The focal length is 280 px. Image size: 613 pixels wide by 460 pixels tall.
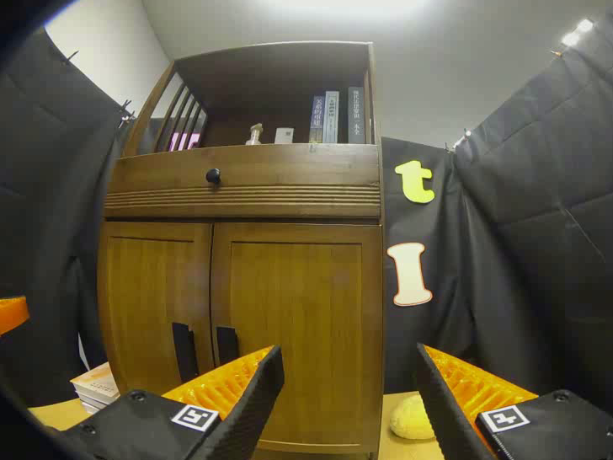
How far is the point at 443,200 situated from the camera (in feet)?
4.203

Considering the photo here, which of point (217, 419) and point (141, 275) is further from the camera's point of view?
point (141, 275)

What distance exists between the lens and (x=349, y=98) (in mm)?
636

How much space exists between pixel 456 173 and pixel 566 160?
71.2 centimetres

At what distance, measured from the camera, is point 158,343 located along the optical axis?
40.5 cm

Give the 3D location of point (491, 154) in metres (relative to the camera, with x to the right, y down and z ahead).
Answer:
(0.717, -0.352, 0.852)

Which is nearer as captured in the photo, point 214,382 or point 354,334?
point 214,382

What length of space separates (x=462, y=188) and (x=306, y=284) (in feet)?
3.477

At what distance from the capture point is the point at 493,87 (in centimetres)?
117.0

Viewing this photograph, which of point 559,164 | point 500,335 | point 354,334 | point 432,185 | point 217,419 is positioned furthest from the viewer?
point 432,185

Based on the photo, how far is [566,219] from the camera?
18.99 inches

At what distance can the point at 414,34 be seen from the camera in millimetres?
1116

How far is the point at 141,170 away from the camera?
482 millimetres

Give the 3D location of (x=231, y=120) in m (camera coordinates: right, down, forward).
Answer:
(-0.280, -0.437, 0.875)

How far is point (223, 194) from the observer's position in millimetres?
451

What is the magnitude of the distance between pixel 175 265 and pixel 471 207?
3.668 ft

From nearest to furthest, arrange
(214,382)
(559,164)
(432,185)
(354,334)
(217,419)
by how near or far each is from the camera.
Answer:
(217,419) < (214,382) < (354,334) < (559,164) < (432,185)

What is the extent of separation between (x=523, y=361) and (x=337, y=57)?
1.230 metres

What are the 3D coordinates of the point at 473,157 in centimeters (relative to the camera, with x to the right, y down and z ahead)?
(73.2, -37.7, 100.3)

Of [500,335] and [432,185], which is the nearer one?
[500,335]

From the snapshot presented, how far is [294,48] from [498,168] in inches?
33.44

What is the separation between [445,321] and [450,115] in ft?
4.307

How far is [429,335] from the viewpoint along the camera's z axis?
1.114 meters
